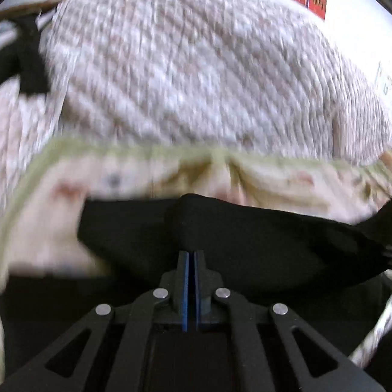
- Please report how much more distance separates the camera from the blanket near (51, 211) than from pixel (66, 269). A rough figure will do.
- Around 4 centimetres, I think.
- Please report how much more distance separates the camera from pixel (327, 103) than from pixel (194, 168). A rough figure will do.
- Around 7 centimetres, I think.
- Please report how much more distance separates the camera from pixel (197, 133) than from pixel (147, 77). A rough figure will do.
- Around 9 centimetres, I think.
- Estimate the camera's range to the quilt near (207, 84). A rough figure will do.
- Depth: 38 centimetres.
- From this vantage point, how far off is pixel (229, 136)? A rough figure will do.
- 45 centimetres.
